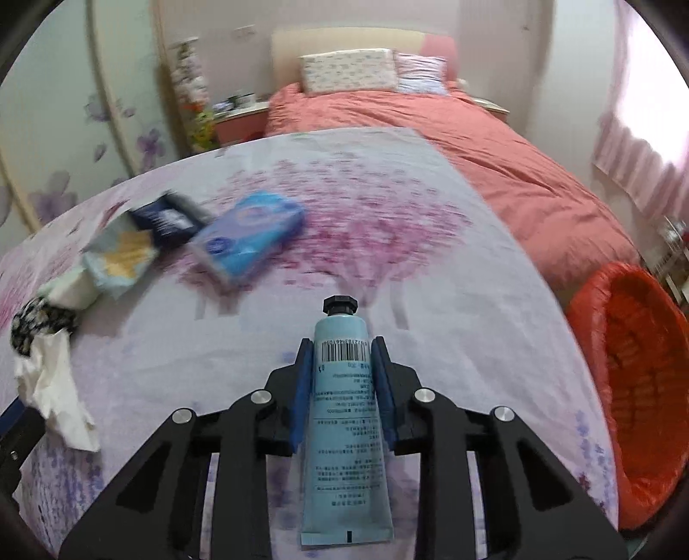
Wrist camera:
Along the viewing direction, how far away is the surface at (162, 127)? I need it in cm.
I'd say 137.5 centimeters.
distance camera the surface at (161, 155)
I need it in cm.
That's 142.2 centimeters.
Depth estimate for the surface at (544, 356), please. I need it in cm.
Looks like 11.8 centimeters.
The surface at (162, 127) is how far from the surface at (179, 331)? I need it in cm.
About 211.4 centimeters, straight-line.
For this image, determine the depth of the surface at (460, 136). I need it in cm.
It's 101.7 centimeters away.
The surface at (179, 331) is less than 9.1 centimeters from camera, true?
No.
